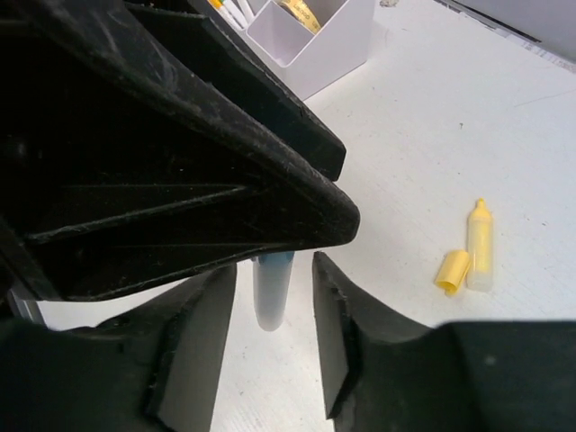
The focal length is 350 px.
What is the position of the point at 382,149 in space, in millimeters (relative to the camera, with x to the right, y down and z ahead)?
(116, -89, 437)

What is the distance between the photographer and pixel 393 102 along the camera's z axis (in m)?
0.469

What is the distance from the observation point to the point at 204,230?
0.096 meters

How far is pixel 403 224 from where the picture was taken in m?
0.389

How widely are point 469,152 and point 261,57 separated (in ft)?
0.932

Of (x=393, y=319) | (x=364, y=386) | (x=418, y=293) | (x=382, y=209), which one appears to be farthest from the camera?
(x=382, y=209)

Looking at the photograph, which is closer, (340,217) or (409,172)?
(340,217)

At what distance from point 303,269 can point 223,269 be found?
26.3 centimetres

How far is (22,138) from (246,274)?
32.8 centimetres

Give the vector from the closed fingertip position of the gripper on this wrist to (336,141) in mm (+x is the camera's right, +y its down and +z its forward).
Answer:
(22, -43, -34)

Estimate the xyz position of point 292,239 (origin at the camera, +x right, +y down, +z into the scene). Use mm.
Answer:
(1, 5, 101)

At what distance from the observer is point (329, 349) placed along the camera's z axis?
95mm

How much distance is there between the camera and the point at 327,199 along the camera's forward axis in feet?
0.303

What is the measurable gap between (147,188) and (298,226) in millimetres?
40

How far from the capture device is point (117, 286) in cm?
9.0

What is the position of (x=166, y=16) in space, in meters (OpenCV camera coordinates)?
(-0.028, -0.048, 0.082)

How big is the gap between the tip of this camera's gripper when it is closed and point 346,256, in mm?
243

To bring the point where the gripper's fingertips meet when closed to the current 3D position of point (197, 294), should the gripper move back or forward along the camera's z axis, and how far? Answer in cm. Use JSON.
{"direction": "back", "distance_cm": 5.4}

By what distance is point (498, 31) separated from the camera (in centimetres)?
52.0

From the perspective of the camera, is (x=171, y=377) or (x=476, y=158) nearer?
(x=171, y=377)

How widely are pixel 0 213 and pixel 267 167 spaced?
0.053 meters

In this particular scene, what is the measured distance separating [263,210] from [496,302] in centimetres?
33.6

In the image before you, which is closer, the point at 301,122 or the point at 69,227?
the point at 69,227

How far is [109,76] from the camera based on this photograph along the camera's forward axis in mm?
55

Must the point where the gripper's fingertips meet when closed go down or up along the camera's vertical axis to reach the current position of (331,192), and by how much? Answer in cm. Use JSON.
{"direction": "up", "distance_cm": 2.4}

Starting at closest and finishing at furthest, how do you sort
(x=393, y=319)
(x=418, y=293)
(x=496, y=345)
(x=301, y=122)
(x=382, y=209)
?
1. (x=496, y=345)
2. (x=393, y=319)
3. (x=301, y=122)
4. (x=418, y=293)
5. (x=382, y=209)

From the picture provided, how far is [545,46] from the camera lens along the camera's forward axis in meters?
0.509
